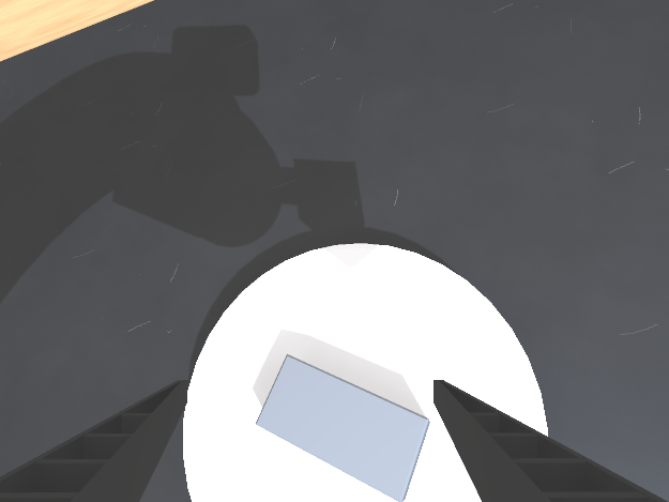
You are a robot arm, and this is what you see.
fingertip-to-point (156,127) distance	287 millimeters
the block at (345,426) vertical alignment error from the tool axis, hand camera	43 millimeters down
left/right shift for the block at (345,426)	16 millimeters right
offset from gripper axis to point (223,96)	70 millimeters left / 140 millimeters up
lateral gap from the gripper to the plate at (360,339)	27 millimeters right
